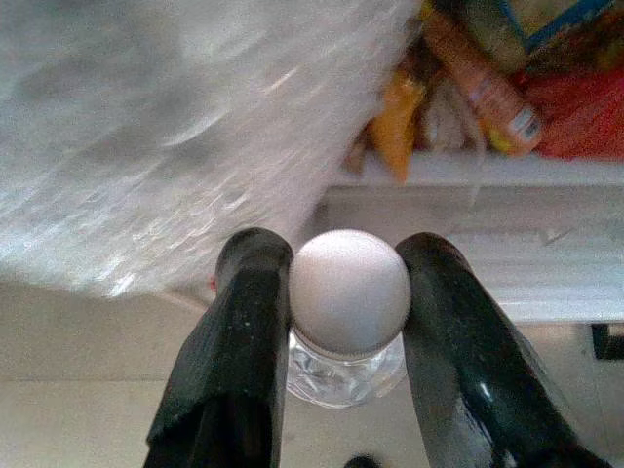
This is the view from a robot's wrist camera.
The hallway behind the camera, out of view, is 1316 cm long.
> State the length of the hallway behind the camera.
The hallway behind the camera is 1316 cm long.
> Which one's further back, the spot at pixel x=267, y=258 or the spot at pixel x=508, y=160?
spot at pixel x=508, y=160
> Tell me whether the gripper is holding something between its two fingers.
Yes, it is holding something between its fingers.
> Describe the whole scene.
Two black gripper fingers hold a clear container with a pale round lid above a light tiled floor. A large sheet of shiny, translucent plastic fills the upper left, and colorful packaged items sit on a white shelf at the upper right.
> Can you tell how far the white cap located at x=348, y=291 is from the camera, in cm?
8.5
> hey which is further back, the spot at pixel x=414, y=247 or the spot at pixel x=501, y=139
spot at pixel x=501, y=139
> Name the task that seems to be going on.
Moving a bottle near a shelf of packaged goods
